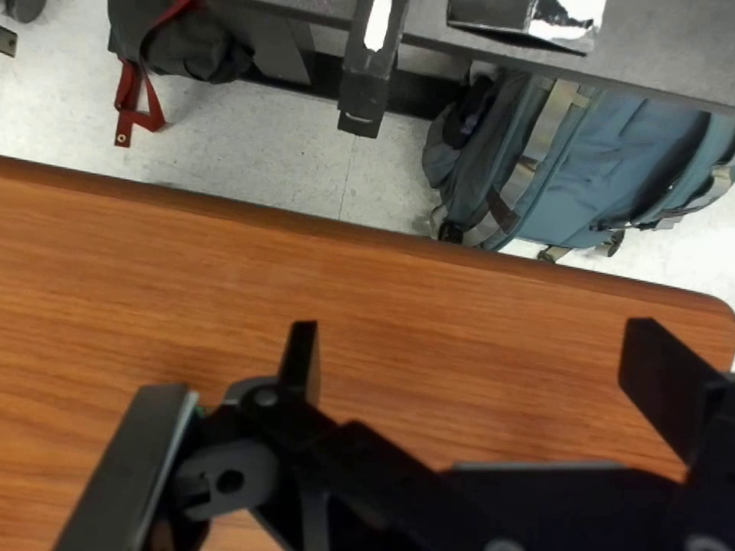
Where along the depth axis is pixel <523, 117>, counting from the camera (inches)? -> Roughly 24.2 in.
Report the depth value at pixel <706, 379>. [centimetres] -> Roughly 12.5 cm.
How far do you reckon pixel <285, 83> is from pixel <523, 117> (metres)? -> Roughly 0.485 m.
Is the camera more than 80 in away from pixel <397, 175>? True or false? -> False.
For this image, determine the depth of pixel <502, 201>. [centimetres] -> Roughly 71.4 cm.
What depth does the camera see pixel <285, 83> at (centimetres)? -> Roughly 95.5 cm.
